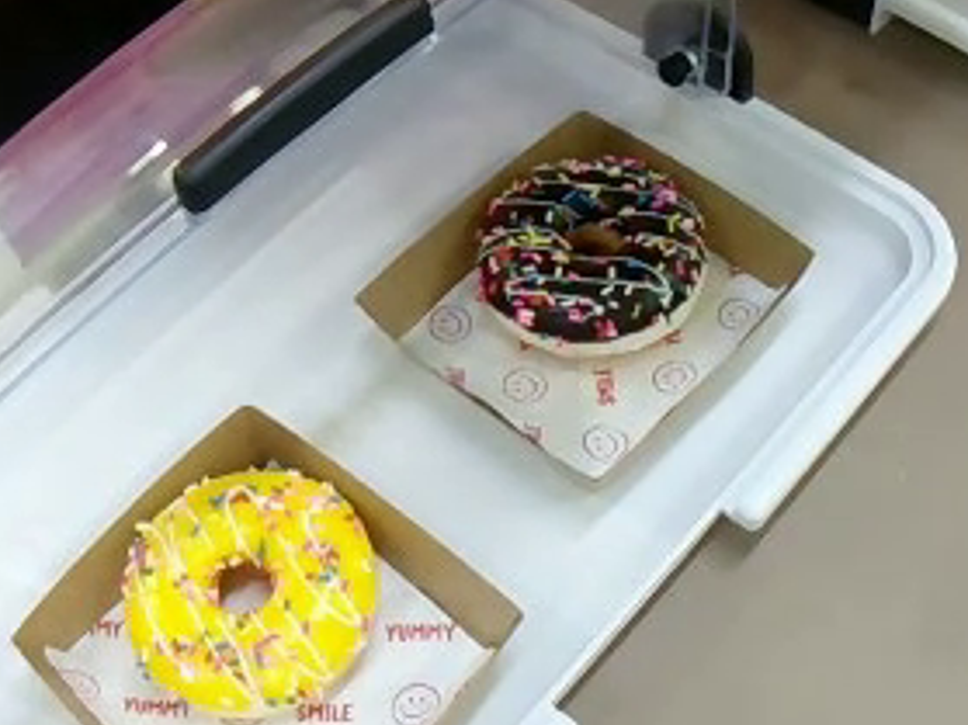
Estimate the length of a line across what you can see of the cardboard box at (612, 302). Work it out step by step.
True size ≈ 12.7 cm
Edge pixels: (477, 188), (705, 381)
Apparent size = √((705 − 477)² + (381 − 188)²) = 299 px
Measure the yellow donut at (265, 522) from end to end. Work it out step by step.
True size ≈ 9.2 cm
Edge pixels: (126, 593), (376, 593)
Apparent size = 376 − 126 = 250 px
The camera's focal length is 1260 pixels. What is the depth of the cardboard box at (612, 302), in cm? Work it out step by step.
Distance from the camera = focal length × true size / apparent size = 1260 × 12.7 / 299 = 53.5 cm
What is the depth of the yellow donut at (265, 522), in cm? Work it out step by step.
Distance from the camera = focal length × true size / apparent size = 1260 × 9.2 / 250 = 46.4 cm
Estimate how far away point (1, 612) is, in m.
0.462
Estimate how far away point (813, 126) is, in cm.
58.4
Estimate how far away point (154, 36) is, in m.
0.369
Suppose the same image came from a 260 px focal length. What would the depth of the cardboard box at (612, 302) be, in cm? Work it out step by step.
Distance from the camera = focal length × true size / apparent size = 260 × 12.7 / 299 = 11.0 cm
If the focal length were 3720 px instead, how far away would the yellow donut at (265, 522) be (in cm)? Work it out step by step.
Distance from the camera = focal length × true size / apparent size = 3720 × 9.2 / 250 = 136.9 cm
